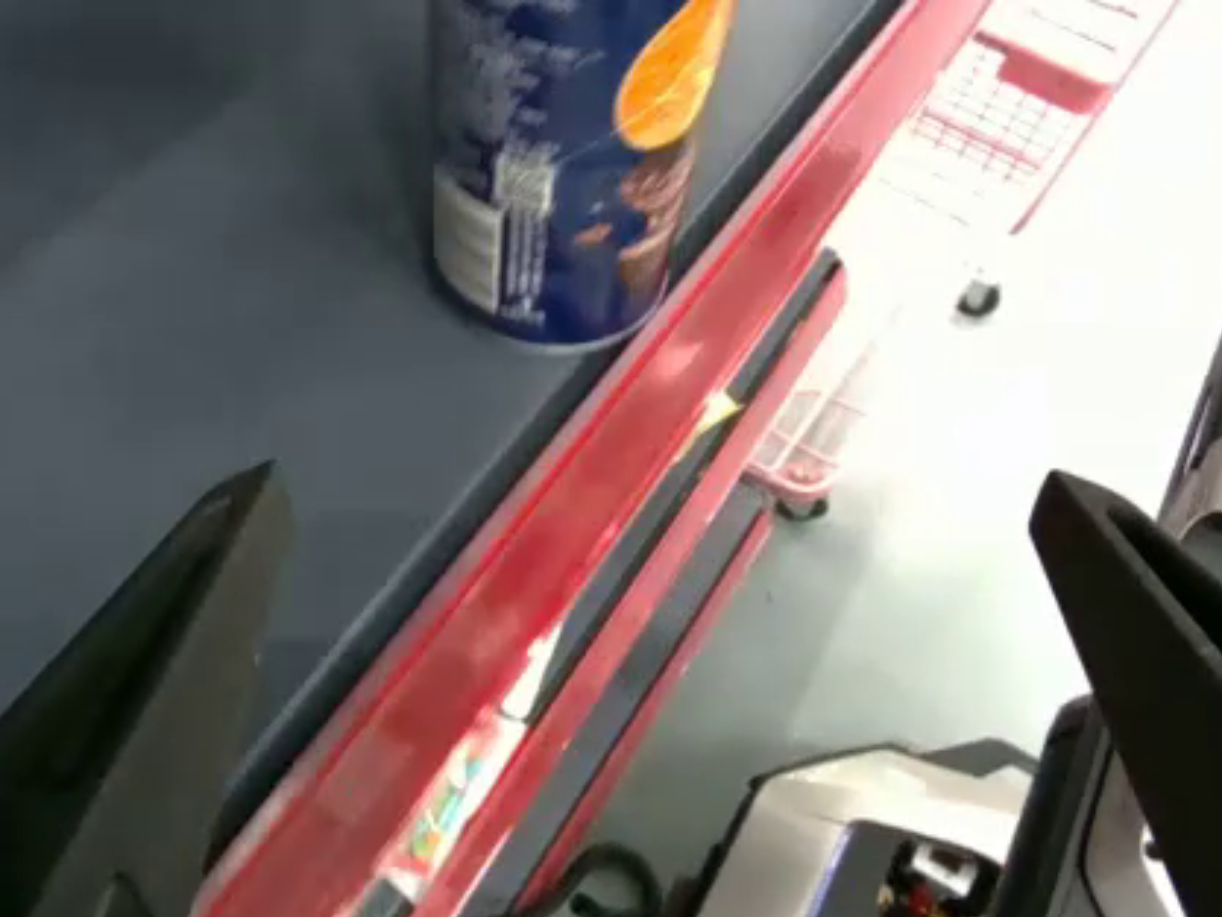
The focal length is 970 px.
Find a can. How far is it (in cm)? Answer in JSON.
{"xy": [575, 77], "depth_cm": 18.6}
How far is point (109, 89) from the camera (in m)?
0.280
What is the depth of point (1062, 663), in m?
1.313
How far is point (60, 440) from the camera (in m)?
0.228
